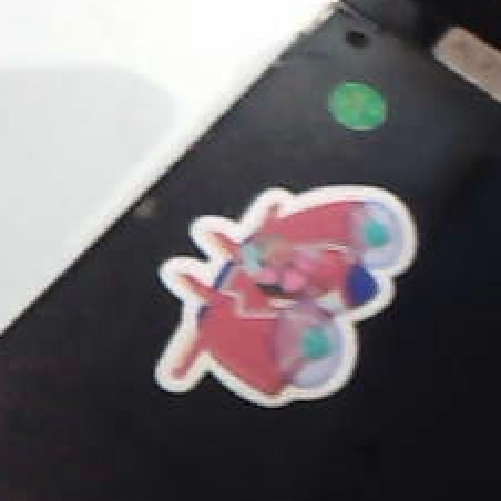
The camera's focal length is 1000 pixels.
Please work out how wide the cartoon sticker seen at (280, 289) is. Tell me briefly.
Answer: 1.4 inches or so.
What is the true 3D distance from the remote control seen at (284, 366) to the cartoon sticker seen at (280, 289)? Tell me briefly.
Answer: They're about 0.5 inches apart.
